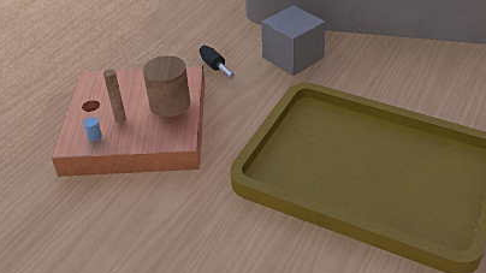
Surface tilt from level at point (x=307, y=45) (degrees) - 90°
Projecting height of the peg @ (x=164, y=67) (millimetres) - 26 millimetres
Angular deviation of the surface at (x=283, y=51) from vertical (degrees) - 0°
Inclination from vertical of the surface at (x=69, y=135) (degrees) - 90°
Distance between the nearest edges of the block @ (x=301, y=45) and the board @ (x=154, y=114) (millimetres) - 46 millimetres
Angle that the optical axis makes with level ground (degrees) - 43°
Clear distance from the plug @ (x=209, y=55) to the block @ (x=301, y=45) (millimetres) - 27 millimetres
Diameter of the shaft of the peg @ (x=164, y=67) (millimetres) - 24 millimetres
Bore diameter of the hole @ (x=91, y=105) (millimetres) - 10 millimetres
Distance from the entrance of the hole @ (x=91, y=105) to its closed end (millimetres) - 5 millimetres
